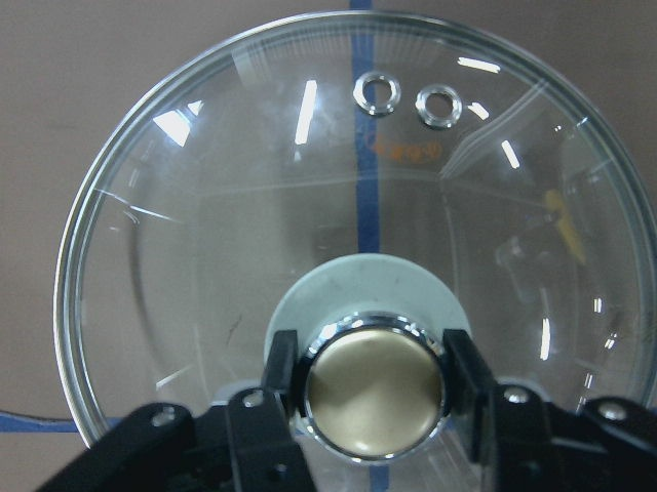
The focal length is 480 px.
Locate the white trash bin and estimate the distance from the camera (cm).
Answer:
I can't spot any white trash bin.
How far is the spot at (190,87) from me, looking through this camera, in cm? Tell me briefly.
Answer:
Its depth is about 19.5 centimeters.
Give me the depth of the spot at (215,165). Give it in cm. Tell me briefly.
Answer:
About 21.2 centimeters.
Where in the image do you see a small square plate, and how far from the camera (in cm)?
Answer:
No small square plate in view, so I can't say.
